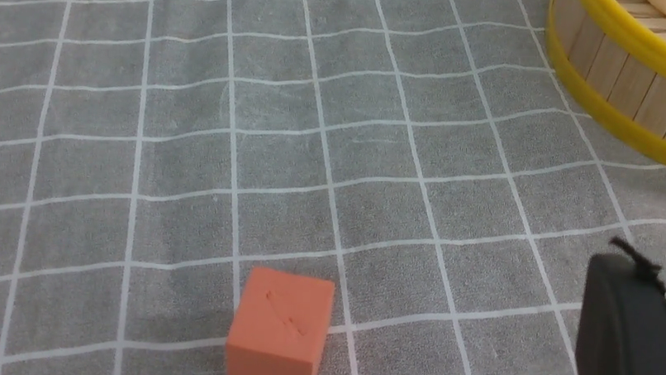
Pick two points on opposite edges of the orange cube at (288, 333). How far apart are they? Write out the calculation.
True span ≈ 3.7 cm
Edges: (232, 321), (325, 342)
Span in pixels = sqrt((325 - 232)^2 + (342 - 321)^2) = 95 px
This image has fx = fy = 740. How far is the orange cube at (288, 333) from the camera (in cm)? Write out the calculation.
Distance from the camera = focal length * true span / span in pixels = 740 * 3.7 / 95 = 28.8 cm
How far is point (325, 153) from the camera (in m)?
0.396
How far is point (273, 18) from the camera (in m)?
0.467
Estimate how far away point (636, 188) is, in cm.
39.4
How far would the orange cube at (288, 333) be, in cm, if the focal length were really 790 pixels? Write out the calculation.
Distance from the camera = focal length * true span / span in pixels = 790 * 3.7 / 95 = 30.8 cm
